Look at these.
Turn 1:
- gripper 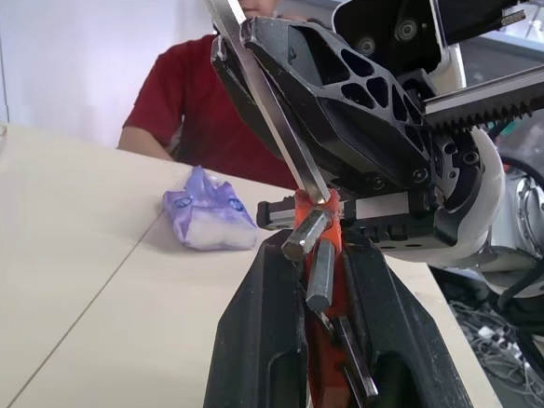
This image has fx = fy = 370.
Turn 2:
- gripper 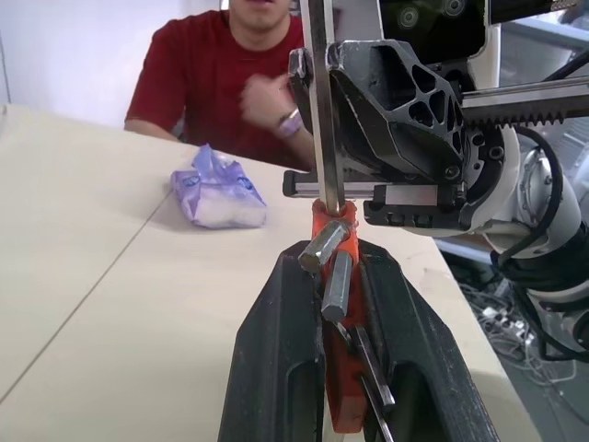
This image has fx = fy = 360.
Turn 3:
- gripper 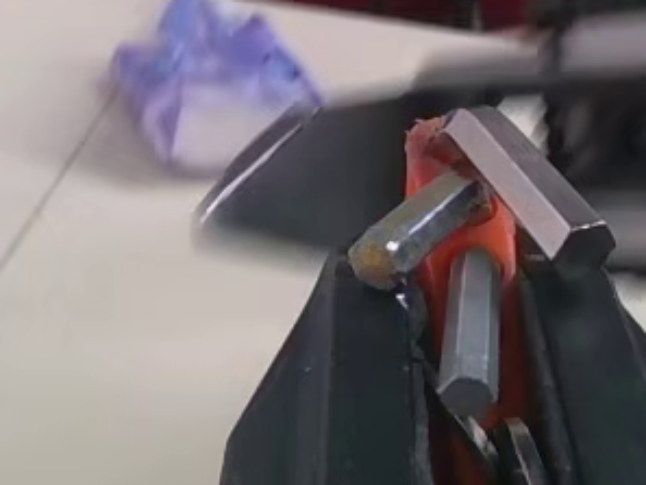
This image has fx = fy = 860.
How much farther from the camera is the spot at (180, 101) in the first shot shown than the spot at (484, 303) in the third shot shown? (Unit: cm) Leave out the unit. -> 78
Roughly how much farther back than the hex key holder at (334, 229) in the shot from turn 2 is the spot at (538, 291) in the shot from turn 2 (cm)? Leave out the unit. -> 18
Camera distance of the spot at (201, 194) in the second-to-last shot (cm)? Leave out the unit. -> 41
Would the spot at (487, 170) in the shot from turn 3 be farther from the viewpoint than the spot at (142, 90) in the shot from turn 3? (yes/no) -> no
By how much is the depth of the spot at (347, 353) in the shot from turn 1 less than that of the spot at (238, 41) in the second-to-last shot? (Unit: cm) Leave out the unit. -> 74
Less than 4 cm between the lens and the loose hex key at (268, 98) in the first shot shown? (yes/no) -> no
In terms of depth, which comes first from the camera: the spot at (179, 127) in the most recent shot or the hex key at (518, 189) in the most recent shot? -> hex key at (518, 189) in the most recent shot
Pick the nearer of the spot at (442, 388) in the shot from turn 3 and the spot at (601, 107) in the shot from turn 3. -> spot at (442, 388) in the shot from turn 3
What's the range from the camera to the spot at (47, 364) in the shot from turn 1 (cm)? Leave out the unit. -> 27
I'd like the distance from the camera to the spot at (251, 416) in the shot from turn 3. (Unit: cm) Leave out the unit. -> 7
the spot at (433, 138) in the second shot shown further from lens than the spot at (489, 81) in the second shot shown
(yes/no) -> no
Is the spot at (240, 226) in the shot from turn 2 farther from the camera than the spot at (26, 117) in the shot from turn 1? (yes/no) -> no
